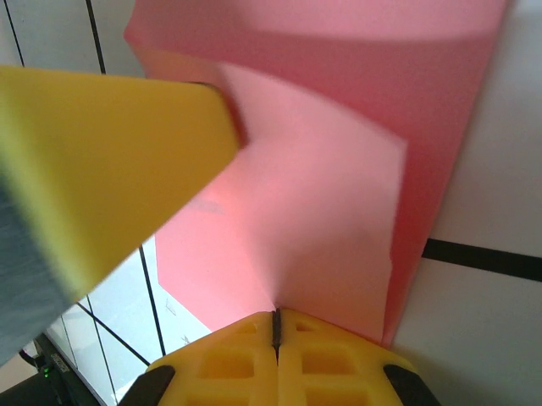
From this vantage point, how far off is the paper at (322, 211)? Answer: 7.5 centimeters
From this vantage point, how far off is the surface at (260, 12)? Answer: 7.1 centimeters
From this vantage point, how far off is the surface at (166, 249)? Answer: 13.1 centimeters
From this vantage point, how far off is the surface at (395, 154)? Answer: 6.1 centimeters
